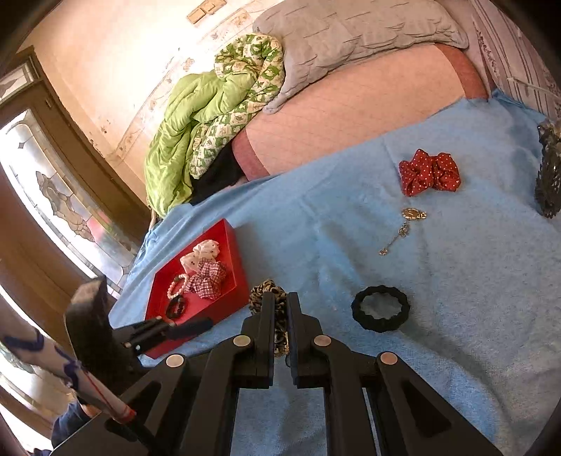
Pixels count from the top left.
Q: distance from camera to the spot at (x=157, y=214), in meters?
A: 0.840 meters.
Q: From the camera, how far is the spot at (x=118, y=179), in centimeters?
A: 103.5 centimeters.
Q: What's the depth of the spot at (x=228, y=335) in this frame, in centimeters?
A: 26.6 centimeters.
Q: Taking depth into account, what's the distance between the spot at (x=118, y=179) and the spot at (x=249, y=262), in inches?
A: 48.6 inches.
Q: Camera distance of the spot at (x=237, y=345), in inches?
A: 2.8 inches.
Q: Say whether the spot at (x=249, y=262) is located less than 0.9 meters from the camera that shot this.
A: Yes.
